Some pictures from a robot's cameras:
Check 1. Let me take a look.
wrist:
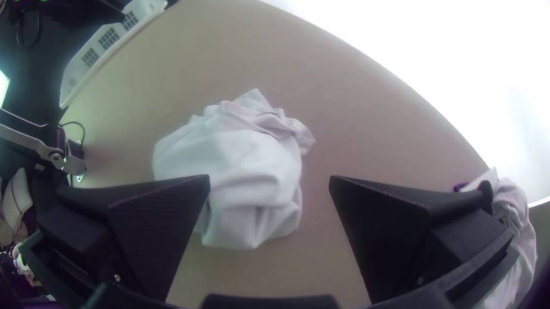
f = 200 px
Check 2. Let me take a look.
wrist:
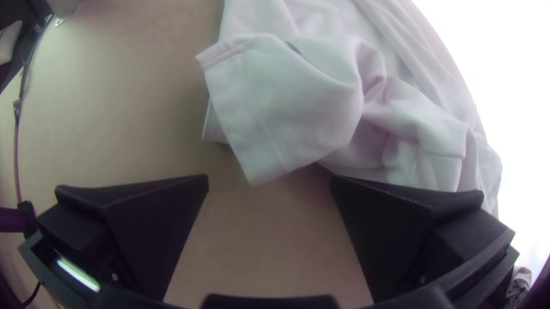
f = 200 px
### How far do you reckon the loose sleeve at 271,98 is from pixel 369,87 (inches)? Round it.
3

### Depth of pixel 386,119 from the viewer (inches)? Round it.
5

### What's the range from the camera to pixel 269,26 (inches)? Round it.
6

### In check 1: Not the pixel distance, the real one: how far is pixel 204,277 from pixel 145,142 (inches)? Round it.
11

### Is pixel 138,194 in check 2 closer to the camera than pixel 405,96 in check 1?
Yes.

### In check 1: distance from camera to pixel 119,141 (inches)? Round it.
14

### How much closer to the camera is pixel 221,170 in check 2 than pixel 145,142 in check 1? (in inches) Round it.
8

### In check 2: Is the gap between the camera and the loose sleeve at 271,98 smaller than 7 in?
Yes.

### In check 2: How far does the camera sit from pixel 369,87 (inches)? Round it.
5

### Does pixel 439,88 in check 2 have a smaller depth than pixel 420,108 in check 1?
Yes.

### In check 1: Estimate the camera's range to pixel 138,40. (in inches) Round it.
18

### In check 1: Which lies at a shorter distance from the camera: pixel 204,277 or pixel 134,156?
pixel 204,277

